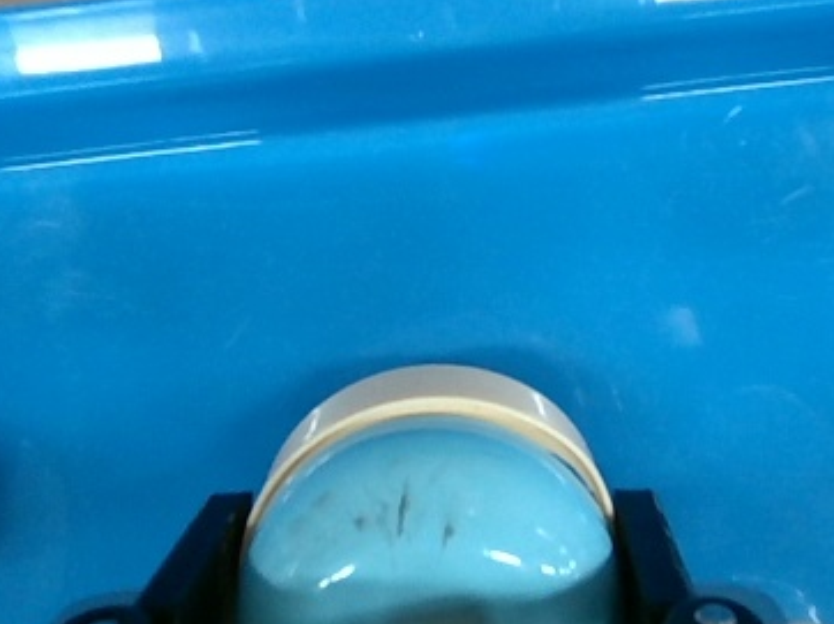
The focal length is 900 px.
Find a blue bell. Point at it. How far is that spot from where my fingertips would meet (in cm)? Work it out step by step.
Where the fingertips would meet: pixel (430, 528), depth ≈ 16.4 cm
Blue bell: pixel (431, 553), depth ≈ 12.2 cm
Ahead = object depth − fingertip depth = 12.2 − 16.4 = -4.2 cm
Right of the fingertips ≈ 0.3 cm
Down from the fingertips ≈ -1.2 cm
Distance = √(ahead² + right² + down²) = √((-4.2)² + 0.3² + (-1.2)²) = 4.4 cm
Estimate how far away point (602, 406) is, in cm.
17.0
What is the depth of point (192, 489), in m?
0.17
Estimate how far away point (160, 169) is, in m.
0.17
